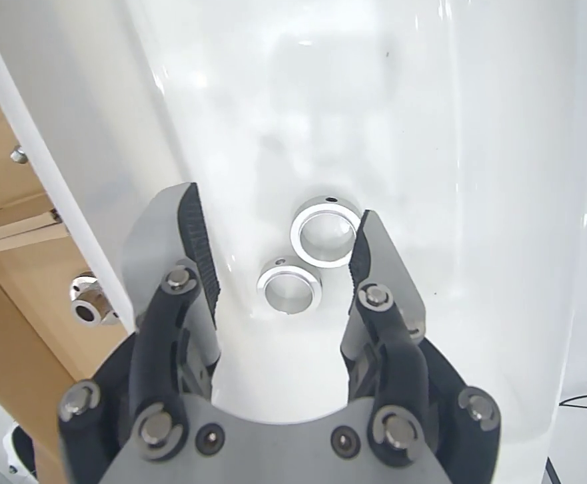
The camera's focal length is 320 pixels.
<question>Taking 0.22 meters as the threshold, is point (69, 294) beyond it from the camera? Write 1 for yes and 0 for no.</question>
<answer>1</answer>
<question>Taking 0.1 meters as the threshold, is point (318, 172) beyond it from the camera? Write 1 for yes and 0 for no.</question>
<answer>1</answer>
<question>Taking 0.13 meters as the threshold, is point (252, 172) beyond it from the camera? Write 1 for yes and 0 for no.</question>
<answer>1</answer>
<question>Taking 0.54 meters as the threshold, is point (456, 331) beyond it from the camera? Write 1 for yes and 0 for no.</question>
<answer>0</answer>
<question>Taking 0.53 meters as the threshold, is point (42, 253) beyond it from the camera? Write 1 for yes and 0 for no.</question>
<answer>0</answer>
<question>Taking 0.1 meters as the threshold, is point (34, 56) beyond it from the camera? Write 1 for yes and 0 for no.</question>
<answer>1</answer>
